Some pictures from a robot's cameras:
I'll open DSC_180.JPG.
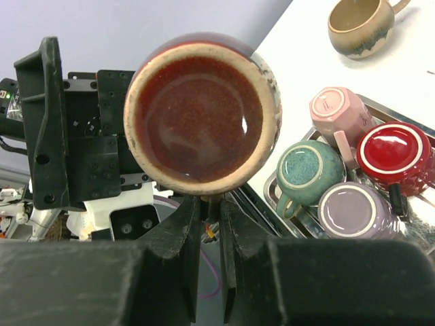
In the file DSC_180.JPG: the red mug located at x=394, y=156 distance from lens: 33.7 centimeters
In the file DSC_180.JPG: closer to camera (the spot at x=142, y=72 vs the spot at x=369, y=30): The spot at x=142, y=72
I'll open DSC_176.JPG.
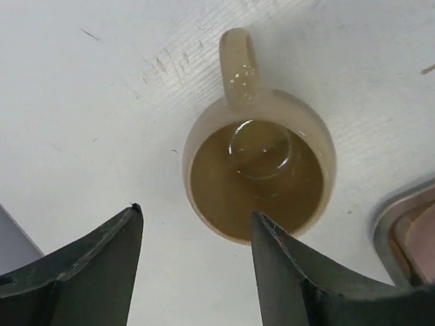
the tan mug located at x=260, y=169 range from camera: 28.9 centimeters
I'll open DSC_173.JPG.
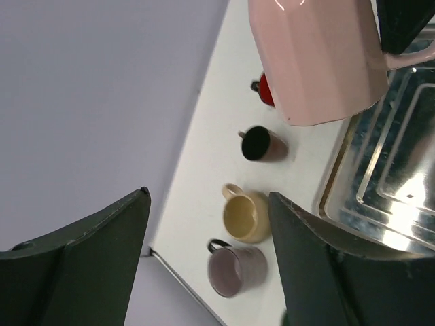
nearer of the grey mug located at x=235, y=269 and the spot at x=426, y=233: The spot at x=426, y=233
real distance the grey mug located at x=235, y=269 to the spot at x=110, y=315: 51.0 centimeters
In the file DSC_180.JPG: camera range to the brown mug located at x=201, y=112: 10.4 centimeters
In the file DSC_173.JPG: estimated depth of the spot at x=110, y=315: 9.8 centimeters
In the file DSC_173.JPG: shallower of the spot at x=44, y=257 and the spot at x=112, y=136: The spot at x=44, y=257
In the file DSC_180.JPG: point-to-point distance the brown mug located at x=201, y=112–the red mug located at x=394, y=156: 32.9 centimeters
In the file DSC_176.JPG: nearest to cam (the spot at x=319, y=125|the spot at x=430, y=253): The spot at x=319, y=125
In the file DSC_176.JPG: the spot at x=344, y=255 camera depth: 30.9 centimeters
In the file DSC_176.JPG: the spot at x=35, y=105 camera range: 30.4 centimeters
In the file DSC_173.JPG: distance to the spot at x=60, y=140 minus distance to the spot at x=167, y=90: -14.1 centimeters
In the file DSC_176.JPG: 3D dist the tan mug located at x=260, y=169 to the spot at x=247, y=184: 1.8 centimeters
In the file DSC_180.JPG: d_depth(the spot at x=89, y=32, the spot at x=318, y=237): 9.7 centimeters
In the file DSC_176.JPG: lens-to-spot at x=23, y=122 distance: 31.1 centimeters
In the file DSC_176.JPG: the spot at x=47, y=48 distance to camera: 28.5 centimeters
